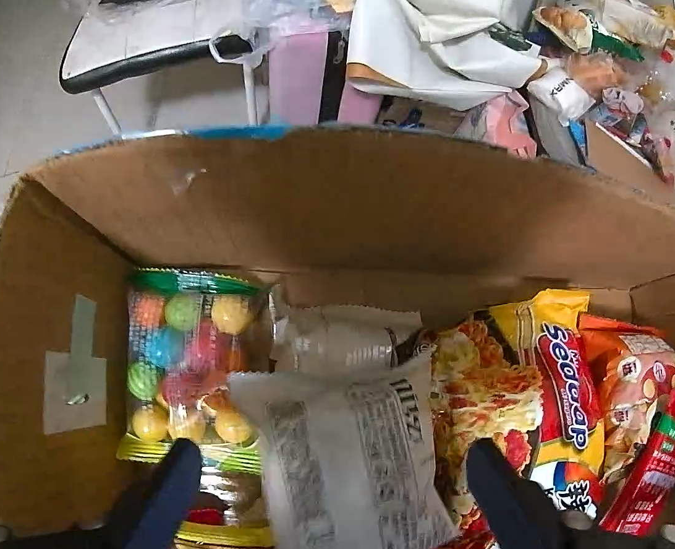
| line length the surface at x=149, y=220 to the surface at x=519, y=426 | 18 cm |
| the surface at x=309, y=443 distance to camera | 12 cm |
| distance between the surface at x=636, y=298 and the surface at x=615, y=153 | 60 cm |
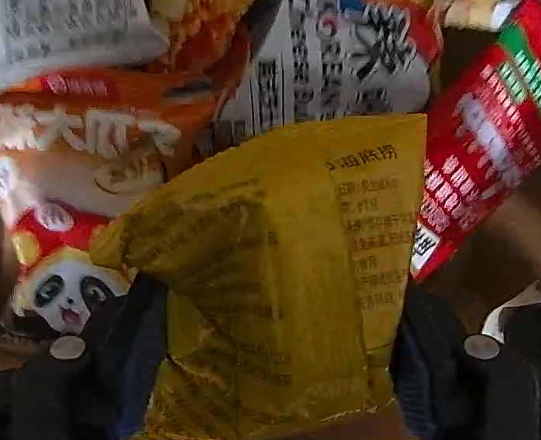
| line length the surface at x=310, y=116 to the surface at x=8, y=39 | 9 cm |
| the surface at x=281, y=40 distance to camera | 12 cm |
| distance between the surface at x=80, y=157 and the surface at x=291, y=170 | 6 cm |
